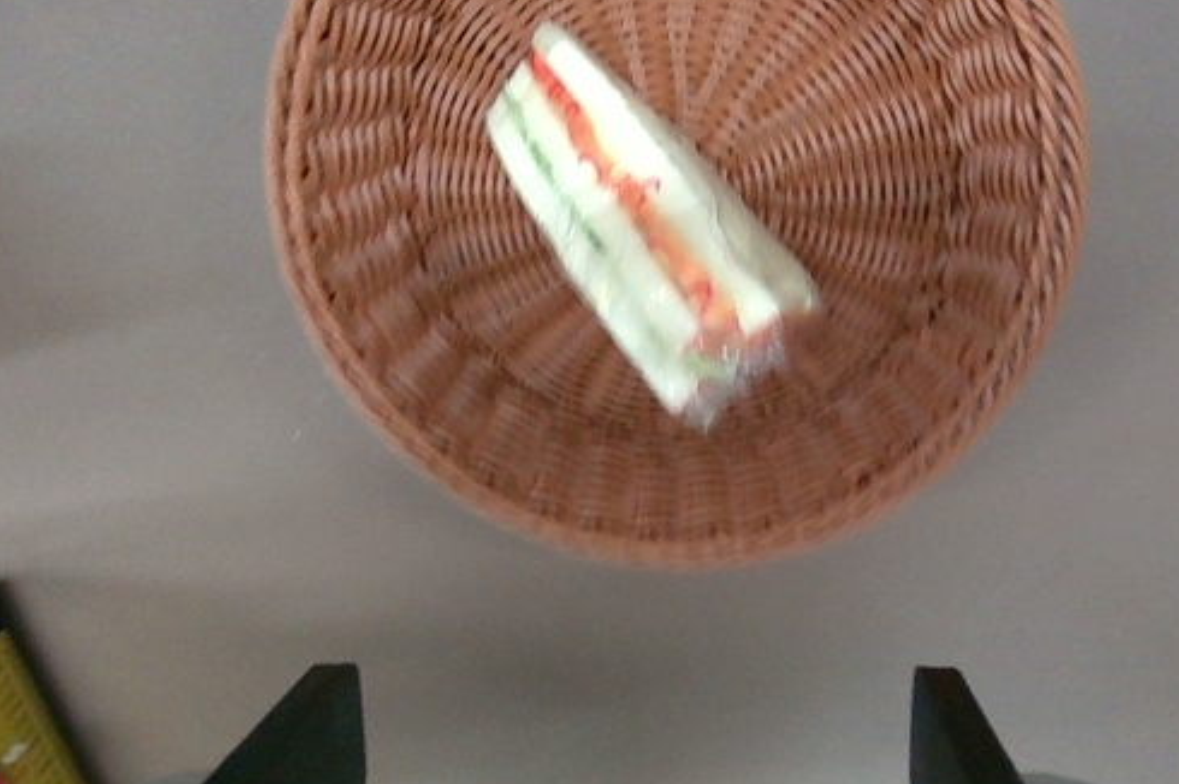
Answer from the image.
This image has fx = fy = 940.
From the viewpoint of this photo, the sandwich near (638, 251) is 0.290 meters away.
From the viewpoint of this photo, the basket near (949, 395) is 0.368 meters away.
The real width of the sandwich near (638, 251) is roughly 0.057 meters.
